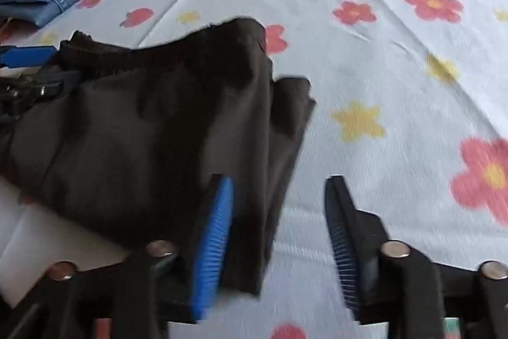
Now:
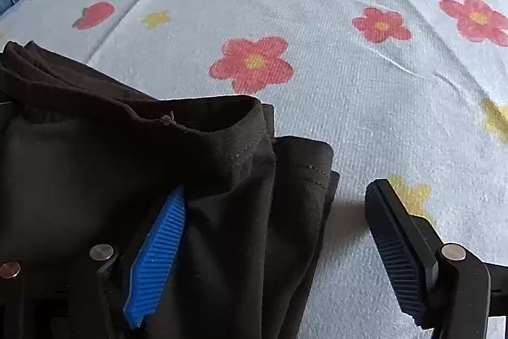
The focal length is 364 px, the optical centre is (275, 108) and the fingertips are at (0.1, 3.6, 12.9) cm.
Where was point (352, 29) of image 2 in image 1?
[332, 17]
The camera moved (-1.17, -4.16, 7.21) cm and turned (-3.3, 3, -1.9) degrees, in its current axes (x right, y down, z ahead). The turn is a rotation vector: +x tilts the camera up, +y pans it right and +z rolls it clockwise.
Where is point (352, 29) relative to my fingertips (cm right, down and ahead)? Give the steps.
In image 1: (332, 17)
Lens distortion: small
With the camera's turn undone = (332, 17) rotated by (3.3, -3, 1.9) degrees = (317, -3)
Parallax in x = 317 - 352 = -35 px
Pixels from centre = 317 - 275 = 42 px
Depth = (focal length * move right - pixels from centre * move ahead) / parallax = (364 * (-1.17) - 42 * 7.21) / (-35) = (-425.88 - 302.82) / (-35) = -728.7 / (-35) = 20.8 cm
Right of the camera: about 4.6 cm
Down from the camera: about -4.7 cm
From the fingertips = (right, down, depth) - fingertips = (4.6, -4.7, 20.8) - (0.1, 3.6, 12.9) = (4.5, -8.3, 7.9) cm
Between the fingers? no
